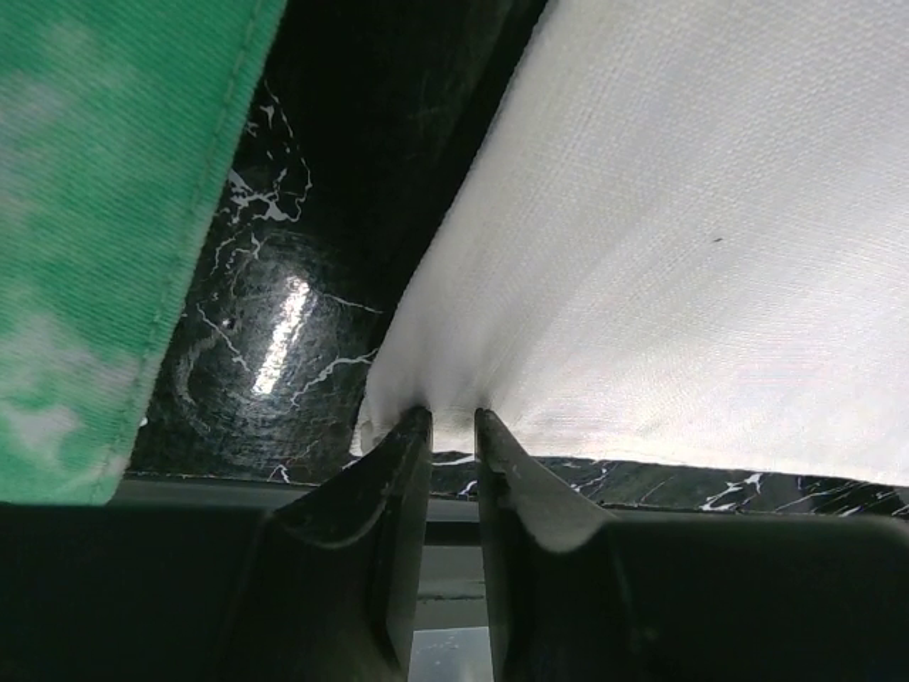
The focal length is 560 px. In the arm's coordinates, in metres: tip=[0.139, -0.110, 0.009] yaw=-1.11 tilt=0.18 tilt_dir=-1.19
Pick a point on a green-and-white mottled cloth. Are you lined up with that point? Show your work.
Green-and-white mottled cloth: at (124, 93)
Spot straight below the gripper: (448, 410)
Error right in the picture ≈ -0.038 m
Error up in the picture ≈ 0.099 m
Picture right, in the arm's axes = (cos(yaw), sin(yaw)) = (cos(-1.11), sin(-1.11)) = (0.445, -0.896)
Picture up, in the arm's axes = (-sin(yaw), cos(yaw)) = (0.896, 0.445)
Move = error right × picture right + error up × picture up = -0.038 × (0.445, -0.896) + 0.099 × (0.896, 0.445) = (0.072, 0.078) m
Target = tip + move = (0.139, -0.110) + (0.072, 0.078) = (0.211, -0.032) m
Distance to move = √(0.072² + 0.078²) = 0.106 m
Lined up (within 0.02 m)? 0.106 ≥ 0.02, so no
